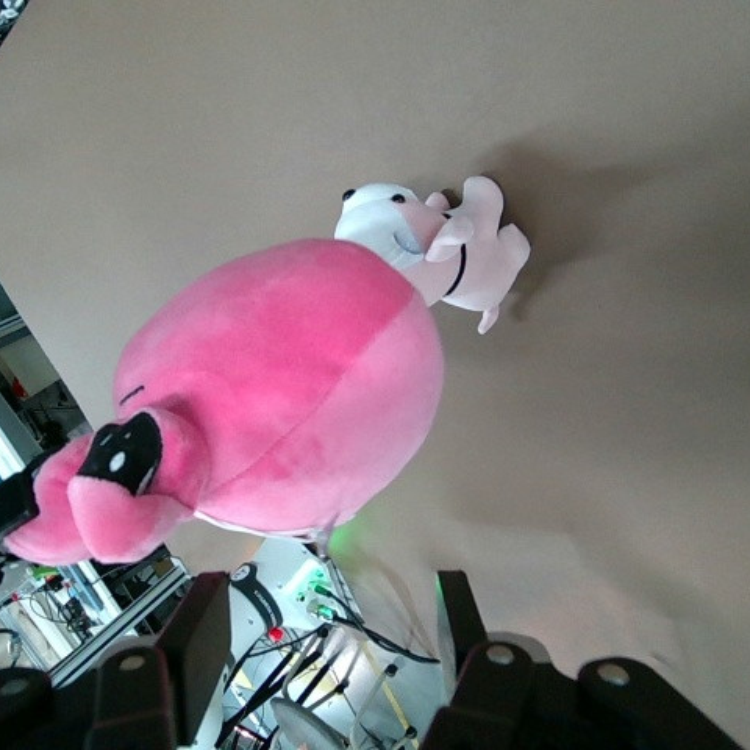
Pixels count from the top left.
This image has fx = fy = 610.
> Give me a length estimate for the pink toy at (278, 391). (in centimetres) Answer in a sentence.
The actual length of the pink toy at (278, 391) is close to 20.0 cm.
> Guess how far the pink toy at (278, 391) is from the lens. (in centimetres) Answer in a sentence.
The pink toy at (278, 391) lies at roughly 27.9 cm from the camera.
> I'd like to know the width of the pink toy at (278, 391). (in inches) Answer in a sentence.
To fit around the pink toy at (278, 391), the fingers should spread 5.4 in.
